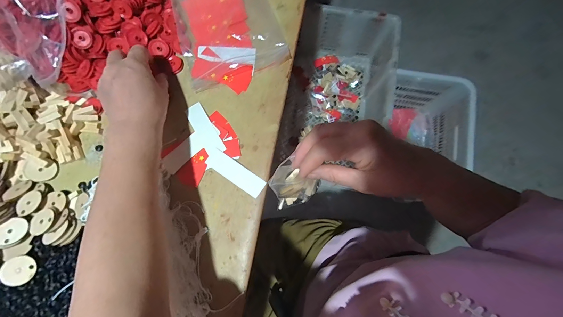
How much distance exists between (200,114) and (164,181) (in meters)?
0.109

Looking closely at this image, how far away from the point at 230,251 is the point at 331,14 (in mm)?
677

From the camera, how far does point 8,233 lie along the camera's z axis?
0.303 m

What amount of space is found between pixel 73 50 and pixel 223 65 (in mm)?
218

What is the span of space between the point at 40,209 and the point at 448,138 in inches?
41.07

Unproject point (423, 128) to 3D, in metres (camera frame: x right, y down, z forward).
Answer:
(0.551, -0.115, 0.931)

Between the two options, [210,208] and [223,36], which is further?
[223,36]

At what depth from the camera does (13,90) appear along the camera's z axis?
1.096 feet

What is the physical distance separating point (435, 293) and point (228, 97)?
349mm

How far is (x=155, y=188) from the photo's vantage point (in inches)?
9.91

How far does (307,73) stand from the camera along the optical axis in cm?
76.9

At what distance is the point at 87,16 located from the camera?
0.344m

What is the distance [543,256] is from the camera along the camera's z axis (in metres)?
0.212

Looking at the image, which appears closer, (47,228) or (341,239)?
(47,228)

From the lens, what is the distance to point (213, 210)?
1.086 feet

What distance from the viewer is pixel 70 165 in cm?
35.3

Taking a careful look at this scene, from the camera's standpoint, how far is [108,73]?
283 millimetres

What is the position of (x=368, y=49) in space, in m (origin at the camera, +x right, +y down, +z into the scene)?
(0.277, -0.346, 0.759)

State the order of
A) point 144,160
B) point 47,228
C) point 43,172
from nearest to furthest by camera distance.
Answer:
point 144,160 → point 47,228 → point 43,172

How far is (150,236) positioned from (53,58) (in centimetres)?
29.2

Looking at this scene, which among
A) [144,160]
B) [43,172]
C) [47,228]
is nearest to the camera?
[144,160]

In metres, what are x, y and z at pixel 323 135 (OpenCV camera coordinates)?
(0.042, -0.023, 0.238)
